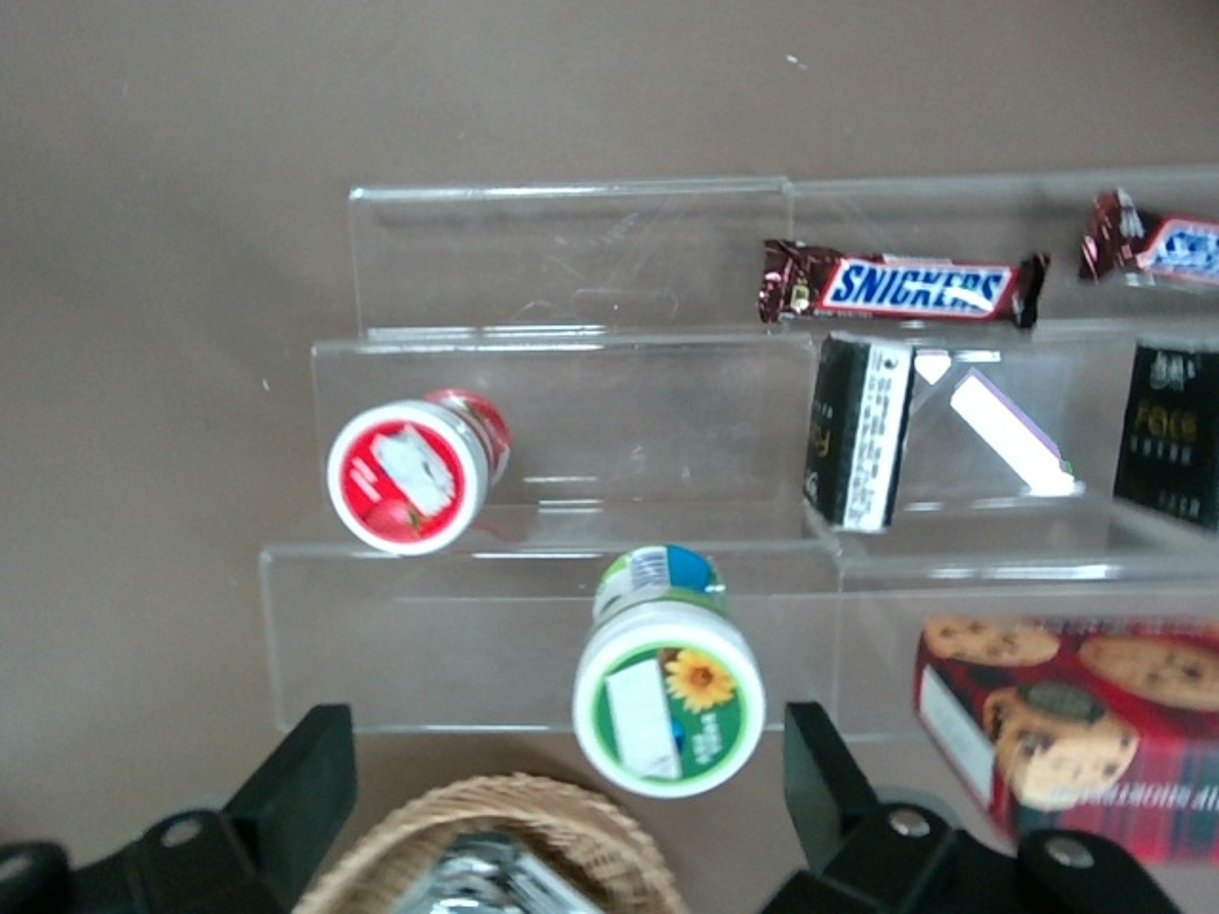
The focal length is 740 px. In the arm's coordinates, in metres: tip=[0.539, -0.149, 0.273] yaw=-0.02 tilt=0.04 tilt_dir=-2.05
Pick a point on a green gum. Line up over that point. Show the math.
Green gum: at (665, 694)
Where the gripper would land: (611, 472)
Error right in the image ≈ 0.021 m
Error up in the image ≈ -0.023 m
Image right, in the arm's axes = (cos(yaw), sin(yaw)) = (cos(-0.02), sin(-0.02)) = (1.000, -0.020)
Image up, in the arm's axes = (-sin(yaw), cos(yaw)) = (0.020, 1.000)
Move = error right × image right + error up × image up = 0.021 × (1.000, -0.020) + (-0.023) × (0.020, 1.000) = (0.021, -0.023) m
New position = tip + move = (0.539, -0.149) + (0.021, -0.023) = (0.560, -0.172) m
Distance to move = √(0.021² + (-0.023)²) = 0.031 m
Lined up already (within 0.02 m)? 0.031 ≥ 0.02, so no
